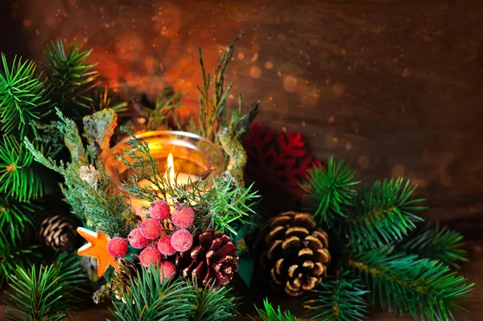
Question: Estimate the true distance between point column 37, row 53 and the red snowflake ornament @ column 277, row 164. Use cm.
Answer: Approximately 19.4 cm

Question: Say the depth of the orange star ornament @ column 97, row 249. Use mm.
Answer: Approximately 483 mm

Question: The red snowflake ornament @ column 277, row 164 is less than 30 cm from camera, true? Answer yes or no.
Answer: No

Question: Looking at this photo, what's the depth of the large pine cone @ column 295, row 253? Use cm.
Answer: Approximately 53.8 cm

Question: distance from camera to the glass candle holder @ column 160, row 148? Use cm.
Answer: Approximately 55.0 cm

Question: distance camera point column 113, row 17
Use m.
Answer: Approximately 0.555 m

